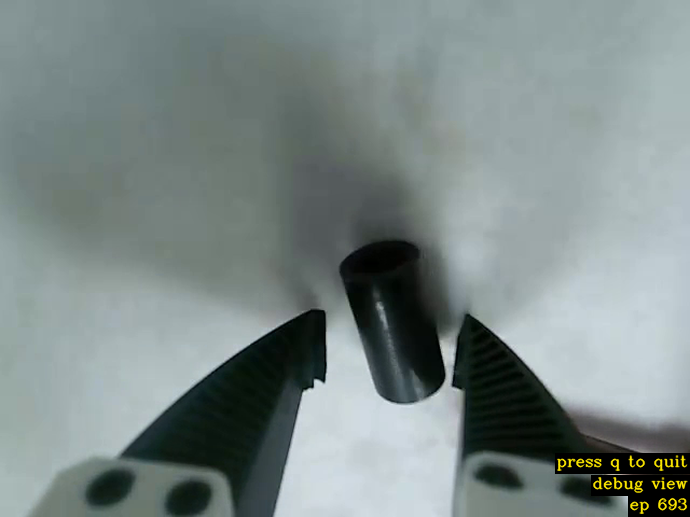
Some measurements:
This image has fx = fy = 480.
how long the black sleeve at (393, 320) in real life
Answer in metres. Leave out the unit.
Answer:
0.039
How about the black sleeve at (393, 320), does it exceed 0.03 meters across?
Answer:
no
